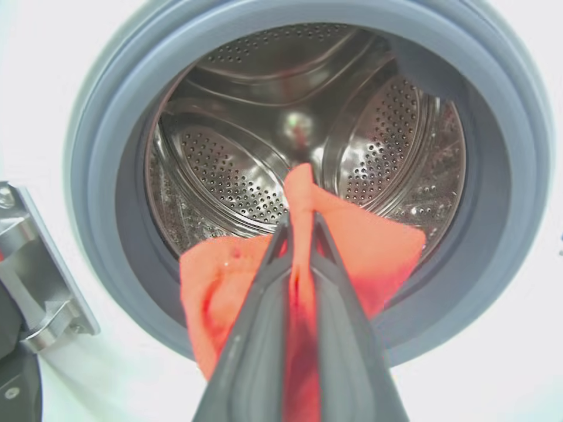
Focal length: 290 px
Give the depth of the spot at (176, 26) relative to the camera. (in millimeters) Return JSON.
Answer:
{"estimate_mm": 150}
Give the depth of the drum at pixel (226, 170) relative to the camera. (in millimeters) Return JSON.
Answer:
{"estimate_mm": 622}
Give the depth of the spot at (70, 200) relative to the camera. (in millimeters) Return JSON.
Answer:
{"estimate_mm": 205}
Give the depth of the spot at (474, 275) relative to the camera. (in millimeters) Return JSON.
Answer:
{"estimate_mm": 234}
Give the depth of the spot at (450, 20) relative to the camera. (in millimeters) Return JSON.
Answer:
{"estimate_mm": 138}
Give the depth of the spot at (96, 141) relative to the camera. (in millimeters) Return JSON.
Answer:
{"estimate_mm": 182}
